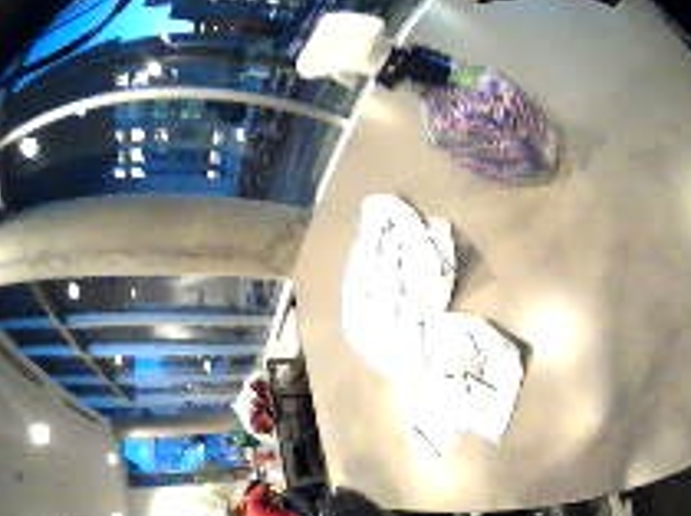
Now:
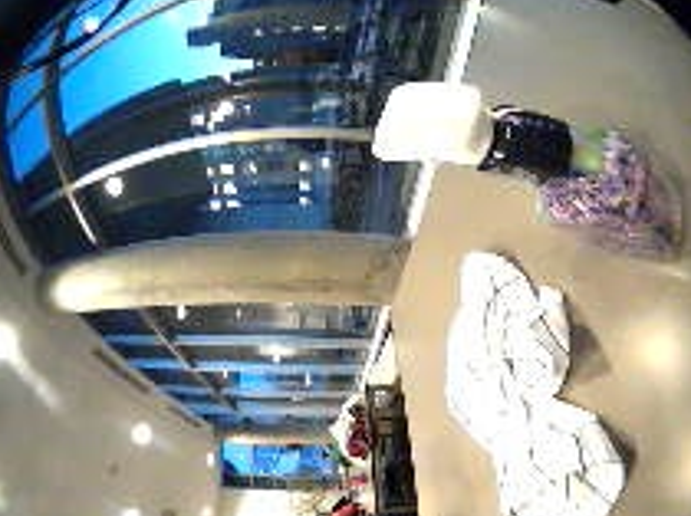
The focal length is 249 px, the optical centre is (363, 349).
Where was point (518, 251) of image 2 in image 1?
[411, 192]
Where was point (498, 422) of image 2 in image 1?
[394, 342]
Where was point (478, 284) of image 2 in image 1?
[374, 222]
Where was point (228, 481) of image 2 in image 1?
[134, 481]
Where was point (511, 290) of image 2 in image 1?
[404, 224]
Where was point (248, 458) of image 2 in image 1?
[151, 455]
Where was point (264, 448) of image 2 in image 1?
[167, 442]
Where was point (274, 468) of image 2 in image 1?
[180, 463]
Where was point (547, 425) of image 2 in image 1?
[441, 336]
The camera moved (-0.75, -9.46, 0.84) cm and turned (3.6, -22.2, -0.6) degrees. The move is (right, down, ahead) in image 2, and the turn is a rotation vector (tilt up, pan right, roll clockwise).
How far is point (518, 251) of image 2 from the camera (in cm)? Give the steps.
Same point in image 1: (411, 192)
Lens distortion: too large to triangulate
Estimated depth ≈ 33.9 cm
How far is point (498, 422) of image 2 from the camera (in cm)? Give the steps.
Same point in image 1: (394, 342)
Lens distortion: too large to triangulate
Estimated depth ≈ 33.7 cm
